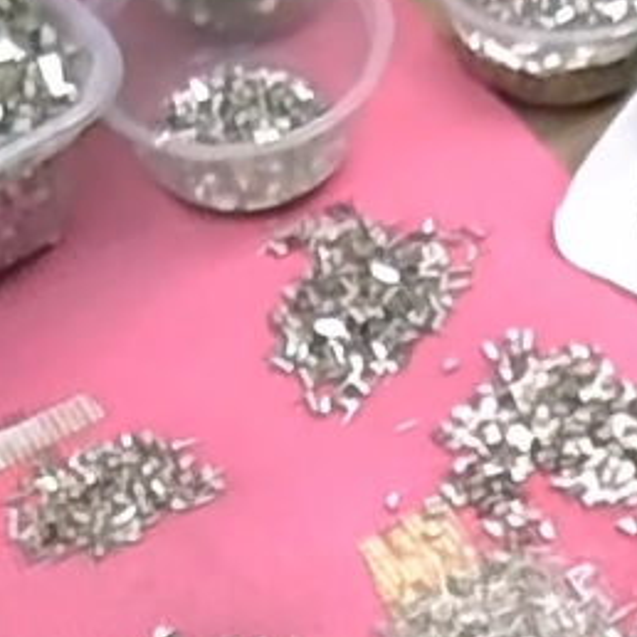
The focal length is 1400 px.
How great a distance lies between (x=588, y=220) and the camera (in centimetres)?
54.1

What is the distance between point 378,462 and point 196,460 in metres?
0.064

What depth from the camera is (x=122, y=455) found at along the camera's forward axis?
48.6cm

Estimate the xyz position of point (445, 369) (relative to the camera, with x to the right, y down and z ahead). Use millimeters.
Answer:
(46, 18, 505)

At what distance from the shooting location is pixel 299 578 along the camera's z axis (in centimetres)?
45.5

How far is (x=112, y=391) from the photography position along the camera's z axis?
20.13 inches

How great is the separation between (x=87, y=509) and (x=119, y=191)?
150 mm

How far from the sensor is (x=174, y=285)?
54.1 centimetres

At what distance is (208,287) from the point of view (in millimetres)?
538

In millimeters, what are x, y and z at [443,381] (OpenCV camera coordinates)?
(45, 23, 501)

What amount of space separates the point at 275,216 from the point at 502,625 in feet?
0.629

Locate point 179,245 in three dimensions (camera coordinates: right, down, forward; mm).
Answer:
(-54, -28, 551)

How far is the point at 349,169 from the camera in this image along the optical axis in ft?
1.851

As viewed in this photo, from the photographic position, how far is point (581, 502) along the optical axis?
0.466 metres

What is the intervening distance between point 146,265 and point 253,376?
72 millimetres

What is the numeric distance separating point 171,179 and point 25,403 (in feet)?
0.353

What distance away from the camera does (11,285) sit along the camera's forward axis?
21.48 inches

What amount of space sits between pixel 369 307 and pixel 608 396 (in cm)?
9.2
